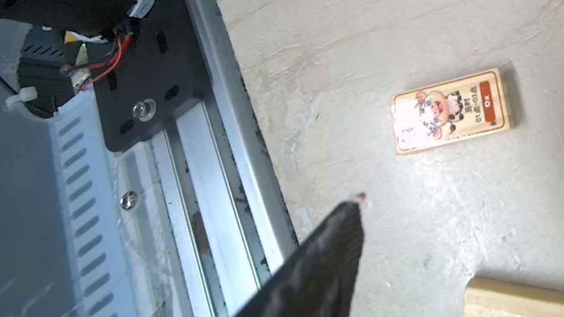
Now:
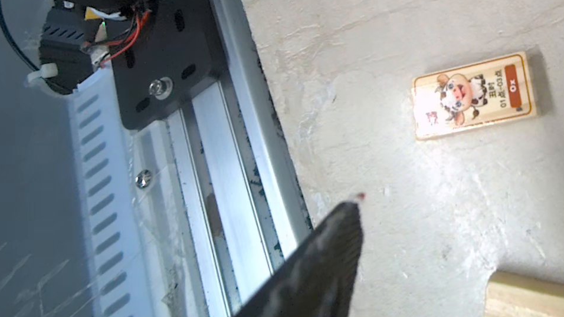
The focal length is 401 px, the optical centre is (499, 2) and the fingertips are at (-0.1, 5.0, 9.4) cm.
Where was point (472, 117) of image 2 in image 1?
[449, 132]
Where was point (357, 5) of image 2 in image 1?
[338, 24]
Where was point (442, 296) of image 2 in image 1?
[424, 303]
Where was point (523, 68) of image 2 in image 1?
[497, 84]
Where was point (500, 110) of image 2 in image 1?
[475, 124]
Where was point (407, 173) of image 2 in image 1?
[389, 186]
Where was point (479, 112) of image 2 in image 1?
[456, 127]
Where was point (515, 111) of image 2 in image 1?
[490, 125]
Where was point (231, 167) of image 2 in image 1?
[216, 186]
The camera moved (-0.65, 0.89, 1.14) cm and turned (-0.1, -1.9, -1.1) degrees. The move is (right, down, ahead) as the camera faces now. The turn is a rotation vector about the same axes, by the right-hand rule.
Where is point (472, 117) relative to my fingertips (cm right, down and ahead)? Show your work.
Match in image 1: (449, 132)
Lens distortion: small, but non-square pixels can throw off triangulation
Depth by eye ≈ 18.6 cm
Right of the camera ≈ -1.3 cm
Down from the camera ≈ 5.0 cm
Offset = (right, down, depth) − fingertips = (-1.3, 5.0, 18.6) − (-0.1, 5.0, 9.4) = (-1.2, 0.0, 9.2) cm
If I closed now, would that point be between the fingertips? no
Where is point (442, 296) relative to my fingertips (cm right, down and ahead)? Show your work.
Match in image 1: (424, 303)
Lens distortion: small
Without the rotation = (424, 303) rotated by (0.1, 1.9, 1.1) degrees = (432, 299)
Parallax in x = 432 − 442 = -10 px
Pixels from centre = 432 − 499 = -67 px
Depth = (focal length × move right − pixels from centre × move ahead) / parallax = (401 × (-0.65) − (-67) × 1.14) / (-10) = (-260.65 − (-76.38)) / (-10) = -184.27 / (-10) = 18.4 cm
Right of the camera ≈ -2.6 cm
Down from the camera ≈ 12.7 cm
Offset = (right, down, depth) − fingertips = (-2.6, 12.7, 18.4) − (-0.1, 5.0, 9.4) = (-2.5, 7.7, 9.0) cm
If I closed now, would that point be between the fingertips? no
